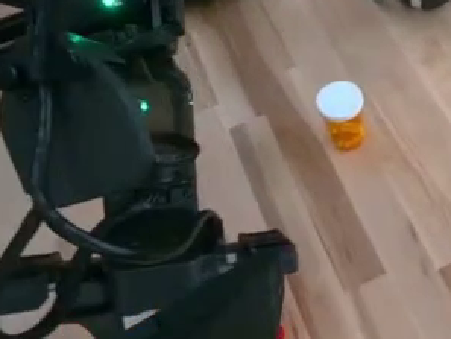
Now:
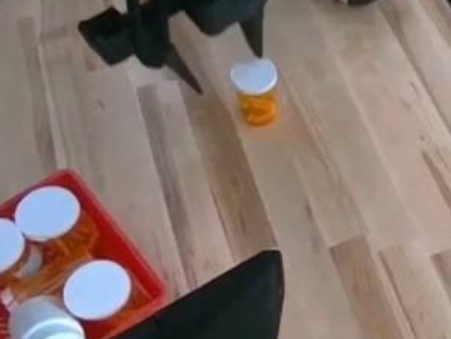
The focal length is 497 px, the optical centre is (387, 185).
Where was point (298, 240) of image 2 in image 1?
[406, 265]
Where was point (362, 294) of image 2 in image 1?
out of view
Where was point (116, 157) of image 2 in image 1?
[219, 200]
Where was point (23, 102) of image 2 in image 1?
hidden
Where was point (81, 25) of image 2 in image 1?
hidden
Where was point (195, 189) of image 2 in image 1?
[297, 223]
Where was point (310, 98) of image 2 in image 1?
[397, 113]
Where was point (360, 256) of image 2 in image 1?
out of view
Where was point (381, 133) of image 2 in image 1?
out of view
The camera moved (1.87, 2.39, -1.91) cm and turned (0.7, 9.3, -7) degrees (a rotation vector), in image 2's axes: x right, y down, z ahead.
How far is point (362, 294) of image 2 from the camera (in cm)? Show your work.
In image 1: out of view, so can't triangulate
Depth ≈ 46.5 cm
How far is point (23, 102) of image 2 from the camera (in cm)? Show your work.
In image 1: hidden, so can't triangulate
Depth ≈ 51.1 cm
